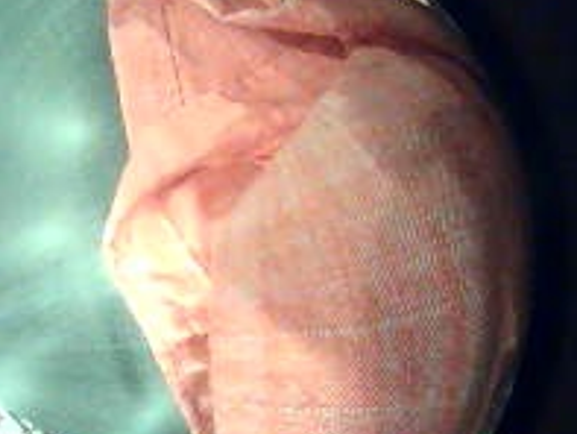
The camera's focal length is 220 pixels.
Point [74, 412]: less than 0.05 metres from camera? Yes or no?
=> no
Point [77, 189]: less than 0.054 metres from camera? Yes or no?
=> no
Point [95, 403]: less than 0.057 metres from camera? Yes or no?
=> no
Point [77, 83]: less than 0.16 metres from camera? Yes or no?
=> yes
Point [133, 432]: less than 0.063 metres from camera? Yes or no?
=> no
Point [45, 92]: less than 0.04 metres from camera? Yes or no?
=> no
